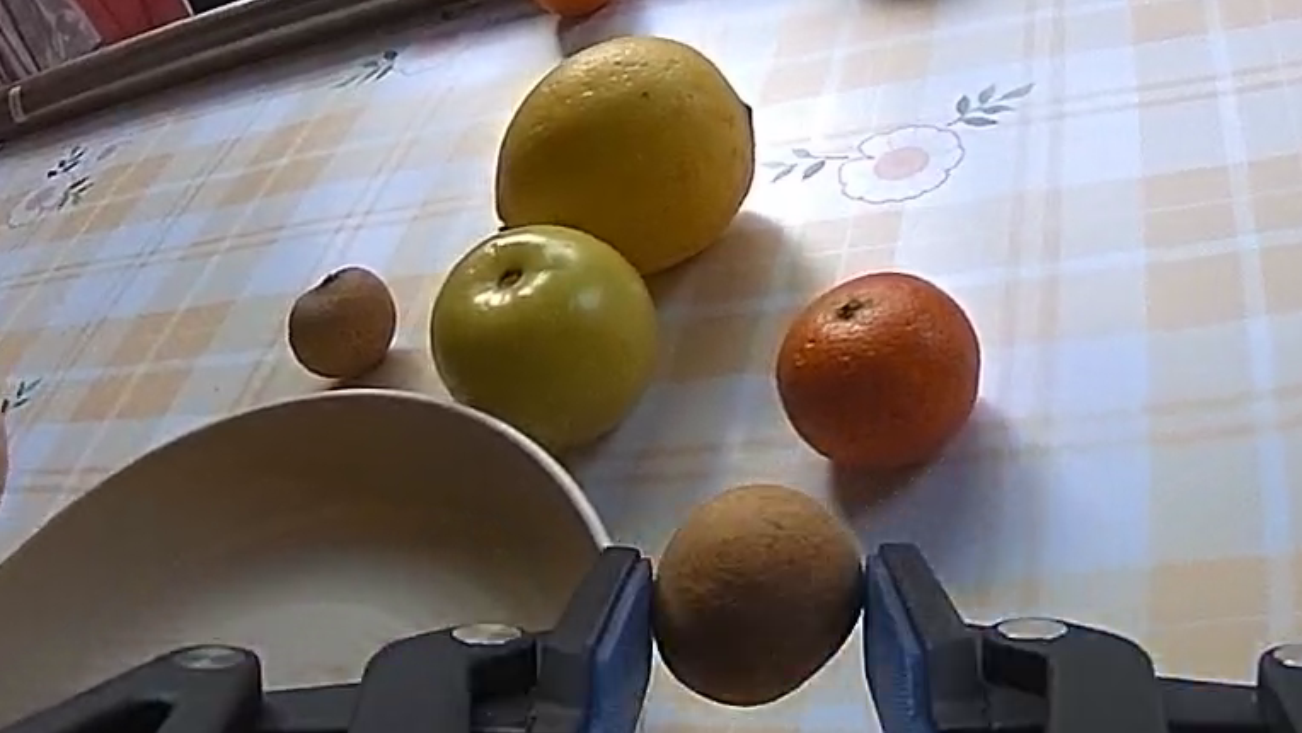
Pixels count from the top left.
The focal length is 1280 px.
1. is the green apple at <544, 341> thinner than 4 inches across
yes
2. farther from camera: the green apple at <544, 341> or the small brown fruit at <345, 326>?
small brown fruit
3. the depth at the lemon at <629, 149>? [inches]
10.7
4. How far off is the cream plate at <326, 525> from whoever took this picture? [inches]
10.3
